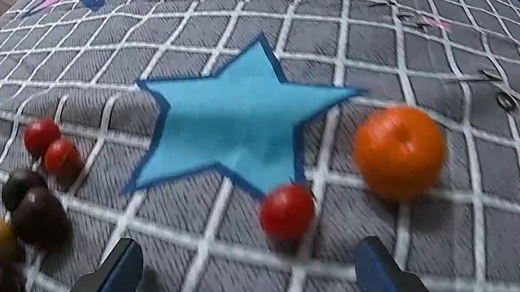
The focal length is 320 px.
What's the camera's distance to the lone red tomato at (287,212) in centimeters? Answer: 12
camera to the mandarin at (400,152) distance pls
Report lengths in centimeters. Answer: 11
Find the true width of the lone red tomato at (287,212). Report lengths in centimeters. Answer: 2
How far is the mandarin at (400,152) to the lone red tomato at (287,212) in centimeters? Answer: 5
